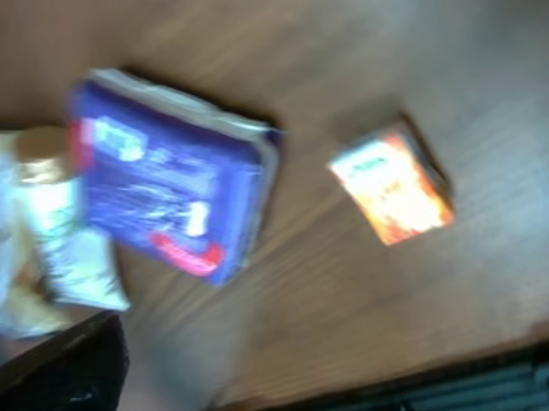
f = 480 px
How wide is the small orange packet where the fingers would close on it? Side to side, the width of the small orange packet is about 5.3 cm.
